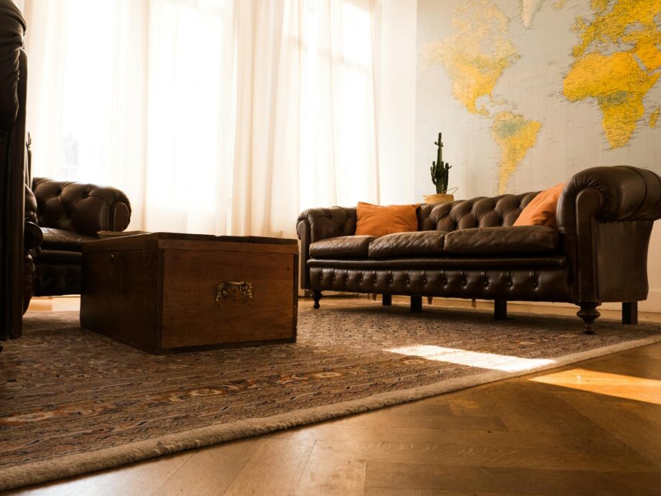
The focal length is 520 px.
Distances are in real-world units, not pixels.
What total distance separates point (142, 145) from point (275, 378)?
137 inches

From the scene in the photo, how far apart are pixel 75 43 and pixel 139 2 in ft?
2.03

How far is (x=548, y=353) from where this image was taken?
1.69 metres

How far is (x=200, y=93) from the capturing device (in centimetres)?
456

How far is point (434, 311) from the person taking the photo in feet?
11.2

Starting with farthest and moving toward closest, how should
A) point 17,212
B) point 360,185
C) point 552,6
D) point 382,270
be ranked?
point 360,185 > point 552,6 > point 382,270 > point 17,212

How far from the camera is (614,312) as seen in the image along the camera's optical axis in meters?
3.64

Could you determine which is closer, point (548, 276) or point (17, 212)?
point (17, 212)

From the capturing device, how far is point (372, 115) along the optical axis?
18.9 feet

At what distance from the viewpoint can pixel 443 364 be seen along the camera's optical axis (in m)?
1.47

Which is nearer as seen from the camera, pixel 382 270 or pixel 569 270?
pixel 569 270

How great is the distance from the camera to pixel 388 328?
2.39 m

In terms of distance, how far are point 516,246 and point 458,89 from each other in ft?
10.5

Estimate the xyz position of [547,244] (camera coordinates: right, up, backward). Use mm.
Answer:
(992, 15, -2333)

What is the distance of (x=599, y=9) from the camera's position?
409cm

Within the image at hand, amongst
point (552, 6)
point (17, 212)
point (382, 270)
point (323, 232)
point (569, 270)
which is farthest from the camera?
point (552, 6)

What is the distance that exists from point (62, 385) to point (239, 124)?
150 inches

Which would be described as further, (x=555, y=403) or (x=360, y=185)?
(x=360, y=185)

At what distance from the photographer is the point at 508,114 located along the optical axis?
15.3 feet

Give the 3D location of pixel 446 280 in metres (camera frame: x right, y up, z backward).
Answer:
(0.62, -0.17, -2.75)

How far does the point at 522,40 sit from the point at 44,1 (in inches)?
154

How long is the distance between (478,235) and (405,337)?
80cm

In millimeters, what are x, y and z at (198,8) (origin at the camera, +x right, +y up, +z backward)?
(-1157, 2111, -4577)
